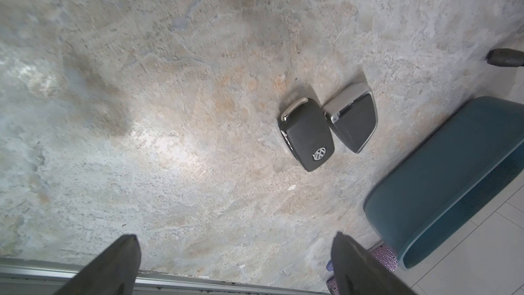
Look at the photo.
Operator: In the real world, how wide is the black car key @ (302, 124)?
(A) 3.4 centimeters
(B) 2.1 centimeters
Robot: A
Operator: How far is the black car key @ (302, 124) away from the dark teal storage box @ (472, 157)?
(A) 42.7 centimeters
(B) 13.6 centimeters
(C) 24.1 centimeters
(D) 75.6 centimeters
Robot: C
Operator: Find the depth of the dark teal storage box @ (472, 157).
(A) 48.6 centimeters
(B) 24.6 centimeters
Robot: B
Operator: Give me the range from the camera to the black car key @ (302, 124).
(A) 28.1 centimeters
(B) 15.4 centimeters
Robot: B
